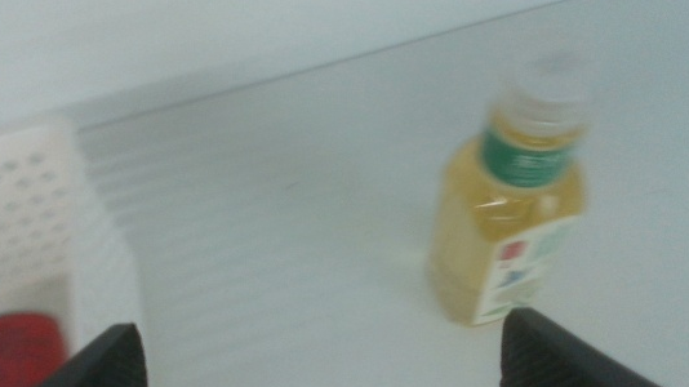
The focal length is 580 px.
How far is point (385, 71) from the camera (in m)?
0.52
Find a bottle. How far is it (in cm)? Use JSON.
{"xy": [512, 203], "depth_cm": 26.9}
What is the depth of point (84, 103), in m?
0.48
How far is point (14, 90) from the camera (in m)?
0.45
